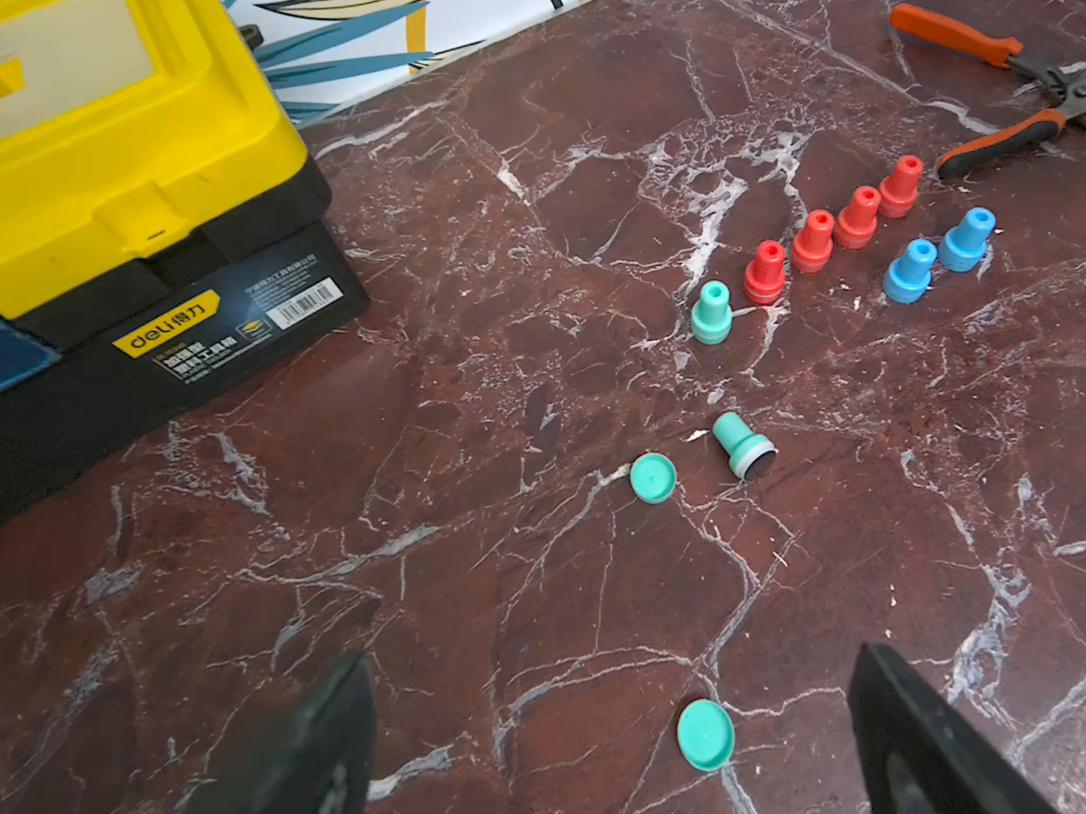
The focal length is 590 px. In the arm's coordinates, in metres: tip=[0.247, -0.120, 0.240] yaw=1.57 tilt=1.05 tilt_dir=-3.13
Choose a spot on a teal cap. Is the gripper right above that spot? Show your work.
Teal cap: pixel (705, 734)
Going straight down, the gripper lands at: (628, 721)
Error right in the picture ~ 0.037 m
Error up in the picture ~ -0.006 m
Picture right, in the arm's axes = (cos(yaw), sin(yaw)) = (cos(1.57), sin(1.57)) = (0.001, 1.000)
Picture up, in the arm's axes = (-sin(yaw), cos(yaw)) = (-1.000, 0.001)
Move = error right * picture right + error up * picture up = 0.037 * (0.001, 1.000) + (-0.006) * (-1.000, 0.001) = (0.006, 0.037) m
Target = tip + move = (0.247, -0.120) + (0.006, 0.037) = (0.253, -0.083) m
Length of the move = sqrt(0.006**2 + 0.037**2) = 0.037 m
Lined up (within 0.02 m)? 0.037 >= 0.02, so no
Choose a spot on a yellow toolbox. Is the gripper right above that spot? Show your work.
Yellow toolbox: pixel (58, 250)
Going straight down, the gripper lands at: (628, 721)
Error right in the picture ~ -0.245 m
Error up in the picture ~ 0.163 m
Picture right, in the arm's axes = (cos(yaw), sin(yaw)) = (cos(1.57), sin(1.57)) = (0.001, 1.000)
Picture up, in the arm's axes = (-sin(yaw), cos(yaw)) = (-1.000, 0.001)
Move = error right * picture right + error up * picture up = -0.245 * (0.001, 1.000) + 0.163 * (-1.000, 0.001) = (-0.163, -0.245) m
Target = tip + move = (0.247, -0.120) + (-0.163, -0.245) = (0.084, -0.365) m
Length of the move = sqrt((-0.163)**2 + (-0.245)**2) = 0.294 m
Lined up (within 0.02 m)? 0.294 >= 0.02, so no
